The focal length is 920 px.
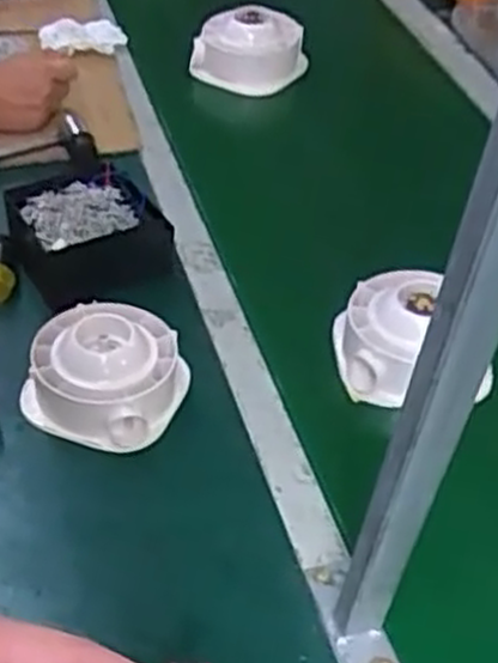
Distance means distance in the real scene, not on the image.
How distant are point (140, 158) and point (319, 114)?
59.7 centimetres

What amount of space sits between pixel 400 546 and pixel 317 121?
1.15 m

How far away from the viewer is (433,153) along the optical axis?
1.56m

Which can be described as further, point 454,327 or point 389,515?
point 389,515

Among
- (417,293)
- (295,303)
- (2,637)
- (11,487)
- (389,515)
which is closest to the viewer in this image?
(2,637)

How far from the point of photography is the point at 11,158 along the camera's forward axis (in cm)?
107.8

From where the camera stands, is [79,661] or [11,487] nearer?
[79,661]

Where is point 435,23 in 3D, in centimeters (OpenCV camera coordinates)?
(24.6, -41.2, 137.2)

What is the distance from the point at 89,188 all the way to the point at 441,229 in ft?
2.59

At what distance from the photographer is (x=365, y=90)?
159.4 cm

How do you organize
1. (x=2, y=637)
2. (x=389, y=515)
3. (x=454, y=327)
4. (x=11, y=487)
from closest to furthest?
(x=2, y=637), (x=454, y=327), (x=389, y=515), (x=11, y=487)

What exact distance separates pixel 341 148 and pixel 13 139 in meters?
0.70

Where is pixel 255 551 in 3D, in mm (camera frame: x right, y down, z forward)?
(6, 175, 727)

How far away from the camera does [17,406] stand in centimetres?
79.8

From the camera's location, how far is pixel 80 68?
1197 millimetres

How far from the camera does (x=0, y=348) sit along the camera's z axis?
0.84 m

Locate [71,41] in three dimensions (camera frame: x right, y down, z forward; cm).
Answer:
(-23.6, -37.7, 124.9)

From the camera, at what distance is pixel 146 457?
796mm

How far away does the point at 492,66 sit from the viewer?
4.197ft

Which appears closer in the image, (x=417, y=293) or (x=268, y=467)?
(x=268, y=467)

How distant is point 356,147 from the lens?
1.63 metres

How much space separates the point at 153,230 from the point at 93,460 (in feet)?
0.89

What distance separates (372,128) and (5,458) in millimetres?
1020
